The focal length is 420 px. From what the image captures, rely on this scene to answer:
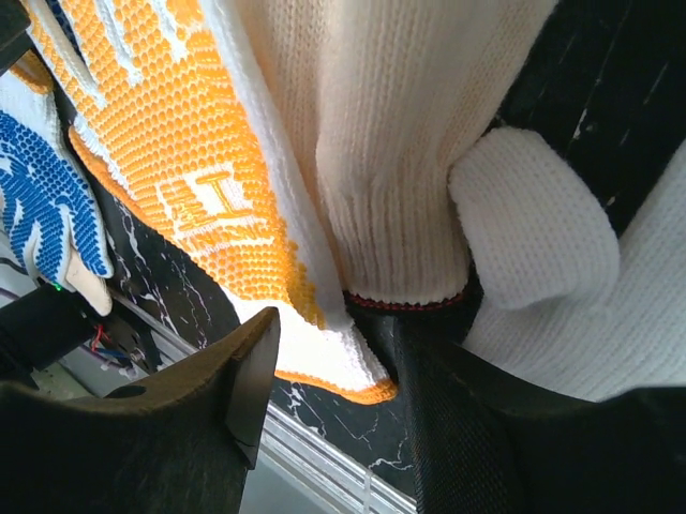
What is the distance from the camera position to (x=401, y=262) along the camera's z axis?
110 mm

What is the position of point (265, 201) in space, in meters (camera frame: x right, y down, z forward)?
(-0.025, -0.019, 0.137)

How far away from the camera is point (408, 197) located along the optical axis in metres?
0.100

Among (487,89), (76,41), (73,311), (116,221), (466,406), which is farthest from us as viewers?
(73,311)

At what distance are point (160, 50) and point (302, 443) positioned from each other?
0.237 m

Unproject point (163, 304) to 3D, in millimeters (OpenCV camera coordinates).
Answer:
(-123, 29, 286)

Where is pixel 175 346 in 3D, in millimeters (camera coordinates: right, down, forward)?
(-130, 65, 322)

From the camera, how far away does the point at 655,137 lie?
0.265 feet

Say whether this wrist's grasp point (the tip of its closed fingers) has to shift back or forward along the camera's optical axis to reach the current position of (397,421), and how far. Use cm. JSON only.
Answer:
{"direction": "forward", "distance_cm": 4.1}

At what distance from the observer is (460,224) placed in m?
0.107

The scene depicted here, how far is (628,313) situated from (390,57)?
78 millimetres

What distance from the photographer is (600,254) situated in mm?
87

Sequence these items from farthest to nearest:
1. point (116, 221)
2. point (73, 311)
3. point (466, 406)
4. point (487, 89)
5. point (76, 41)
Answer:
point (73, 311), point (116, 221), point (76, 41), point (487, 89), point (466, 406)

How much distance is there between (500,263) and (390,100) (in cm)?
4.4

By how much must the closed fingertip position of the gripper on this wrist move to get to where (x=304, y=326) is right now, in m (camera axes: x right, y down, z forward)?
(-0.013, 0.006, 0.018)

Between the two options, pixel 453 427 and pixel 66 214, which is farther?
pixel 66 214

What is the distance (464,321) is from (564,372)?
0.106 feet

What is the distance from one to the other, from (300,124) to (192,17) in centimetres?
4.3

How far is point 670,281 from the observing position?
8.7 centimetres

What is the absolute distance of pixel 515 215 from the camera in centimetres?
9.2

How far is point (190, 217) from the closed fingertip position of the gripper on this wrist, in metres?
0.068

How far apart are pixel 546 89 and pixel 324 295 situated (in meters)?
0.075

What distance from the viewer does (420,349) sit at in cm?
10.5

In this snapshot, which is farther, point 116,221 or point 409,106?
point 116,221

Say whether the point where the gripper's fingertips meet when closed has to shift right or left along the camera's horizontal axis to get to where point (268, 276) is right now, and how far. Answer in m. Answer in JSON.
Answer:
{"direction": "left", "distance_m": 0.027}

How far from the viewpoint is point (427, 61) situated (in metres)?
0.078
